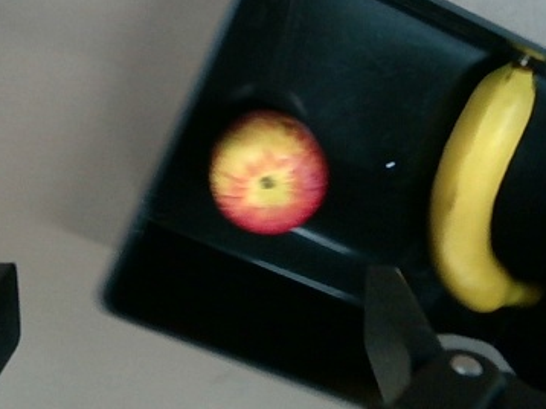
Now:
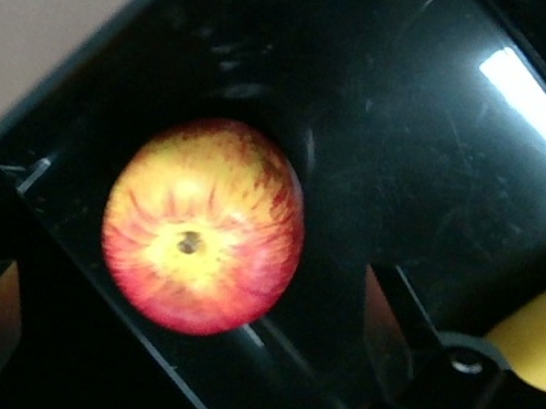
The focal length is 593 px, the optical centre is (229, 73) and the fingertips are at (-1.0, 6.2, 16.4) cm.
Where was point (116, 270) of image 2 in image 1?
[233, 217]
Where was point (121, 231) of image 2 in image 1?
[228, 195]
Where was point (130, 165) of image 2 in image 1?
[213, 161]
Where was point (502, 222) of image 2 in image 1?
[419, 91]
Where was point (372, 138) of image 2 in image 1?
[330, 81]
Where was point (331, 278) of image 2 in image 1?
[348, 167]
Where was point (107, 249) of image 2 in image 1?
[223, 209]
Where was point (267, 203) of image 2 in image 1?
[296, 143]
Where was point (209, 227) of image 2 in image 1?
[273, 169]
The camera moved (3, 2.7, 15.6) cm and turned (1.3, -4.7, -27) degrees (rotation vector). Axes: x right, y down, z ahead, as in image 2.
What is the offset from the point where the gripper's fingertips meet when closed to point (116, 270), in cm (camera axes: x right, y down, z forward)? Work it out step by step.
Same point in image 1: (233, 217)
Lens distortion: small
With the camera's turn undone = (233, 217) rotated by (-1.3, 4.7, 27) degrees = (211, 228)
Shift in x = 211 − 116 = 95 px
Pixels from centre = 211 − 229 = -18 px
Depth = (focal length × move right − pixels from centre × move ahead) ÷ shift = (593 × 3 − (-18) × 15.6) ÷ 95 = (1779 − (-280.8)) ÷ 95 = 2059.8 ÷ 95 = 21.7 cm
Right of the camera = (x − centre x) × depth ÷ focal length = (116 − 229) × 21.7 ÷ 593 = -4.1 cm
Down from the camera = (y − centre y) × depth ÷ focal length = (270 − 73) × 21.7 ÷ 593 = 7.2 cm
From the fingertips = (right, down, depth) − fingertips = (-4.1, 7.2, 21.7) − (-1.0, 6.2, 16.4) = (-3.1, 1.0, 5.3) cm
Between the fingers? no
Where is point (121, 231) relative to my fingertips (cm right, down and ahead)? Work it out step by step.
Same point in image 1: (228, 195)
Lens distortion: small
With the camera's turn undone = (228, 195) rotated by (-1.3, 4.7, 27) degrees = (216, 206)
Shift in x = 216 − 121 = 95 px
Pixels from centre = 216 − 229 = -13 px
Depth = (focal length × move right − pixels from centre × move ahead) ÷ shift = (593 × 3 − (-13) × 15.6) ÷ 95 = (1779 − (-202.8)) ÷ 95 = 1981.8 ÷ 95 = 20.9 cm
Right of the camera = (x − centre x) × depth ÷ focal length = (121 − 229) × 20.9 ÷ 593 = -3.8 cm
Down from the camera = (y − centre y) × depth ÷ focal length = (231 − 73) × 20.9 ÷ 593 = 5.6 cm
From the fingertips = (right, down, depth) − fingertips = (-3.8, 5.6, 20.9) − (-1.0, 6.2, 16.4) = (-2.8, -0.6, 4.5) cm
Between the fingers? no
